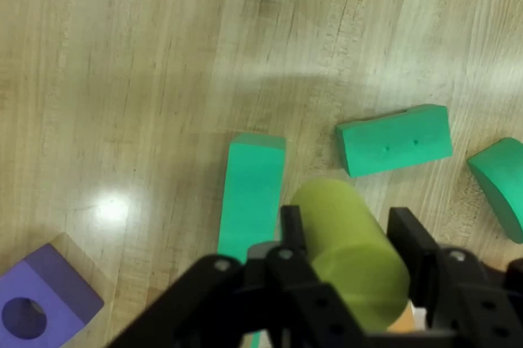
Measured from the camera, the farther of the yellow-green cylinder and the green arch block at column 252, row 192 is the green arch block.
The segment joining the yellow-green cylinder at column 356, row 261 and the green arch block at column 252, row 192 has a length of 138 mm.
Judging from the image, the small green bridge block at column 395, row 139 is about 78 mm long.
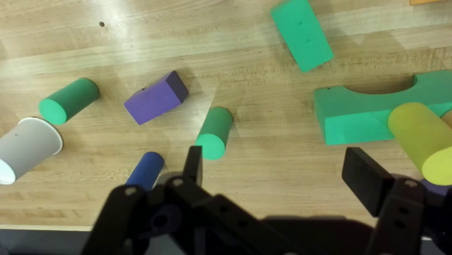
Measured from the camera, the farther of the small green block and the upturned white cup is the upturned white cup.
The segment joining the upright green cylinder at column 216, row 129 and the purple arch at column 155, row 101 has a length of 89 mm.
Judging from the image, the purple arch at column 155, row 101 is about 83 mm long.
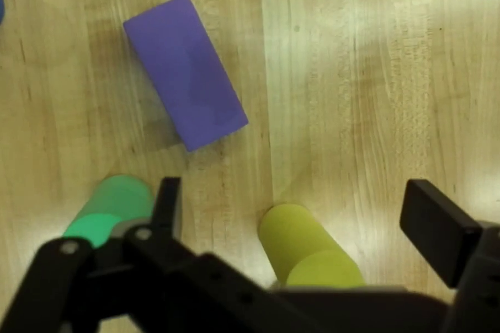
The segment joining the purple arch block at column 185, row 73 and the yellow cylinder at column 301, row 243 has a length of 107 mm.
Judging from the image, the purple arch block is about 76 mm long.
